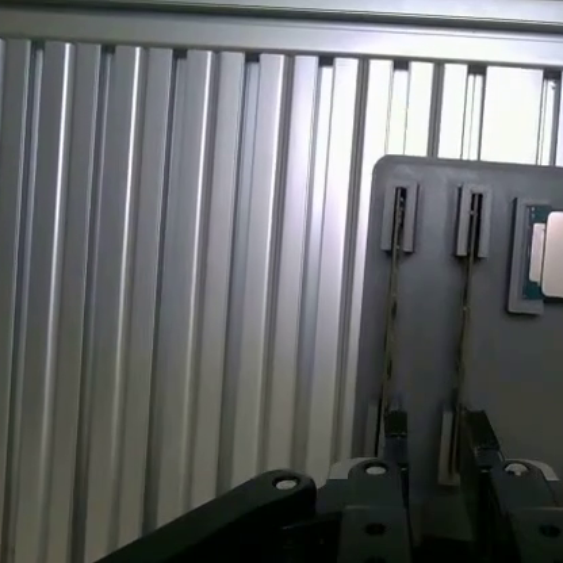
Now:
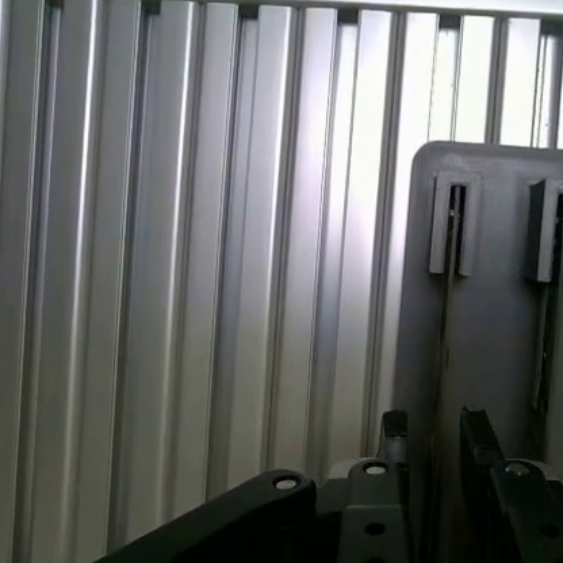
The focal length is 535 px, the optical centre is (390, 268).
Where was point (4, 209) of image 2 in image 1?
[71, 206]
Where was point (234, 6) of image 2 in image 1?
[242, 54]
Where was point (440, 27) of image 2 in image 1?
[394, 71]
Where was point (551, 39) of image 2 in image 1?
[477, 79]
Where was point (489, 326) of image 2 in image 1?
[428, 291]
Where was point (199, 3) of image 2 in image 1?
[215, 52]
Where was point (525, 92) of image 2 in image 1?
[456, 119]
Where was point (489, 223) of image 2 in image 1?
[428, 216]
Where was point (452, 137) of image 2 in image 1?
[403, 152]
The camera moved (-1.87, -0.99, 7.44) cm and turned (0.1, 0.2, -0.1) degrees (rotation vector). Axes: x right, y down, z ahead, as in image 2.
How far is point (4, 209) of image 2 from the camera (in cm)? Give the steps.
Same point in image 1: (71, 206)
Lens distortion: small
Corrected for the turn = (71, 206) rotated by (-0.1, -0.2, 0.1) degrees = (69, 206)
Disparity in x = 69 - 4 = 65 px
Pixels from centre = 69 - 390 = -321 px
Depth = (focal length * move right - pixels from centre * move ahead) / disparity = (535 * (-1.87) - (-321) * 7.44) / 65 = (-1000.45 - (-2388.24)) / 65 = 1387.79 / 65 = 21.4 cm
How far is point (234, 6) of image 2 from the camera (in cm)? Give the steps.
Same point in image 1: (242, 54)
Lens distortion: small
Corrected for the turn = (242, 54) rotated by (-0.1, -0.2, 0.1) degrees = (240, 55)
Disparity in y = 55 - 6 = 49 px
Pixels from centre = 55 - 268 = -213 px
Depth = (focal length * move down - pixels from centre * move ahead) / disparity = (535 * (-0.99) - (-213) * 7.44) / 49 = (-529.65 - (-1584.72)) / 49 = 1055.07 / 49 = 21.5 cm
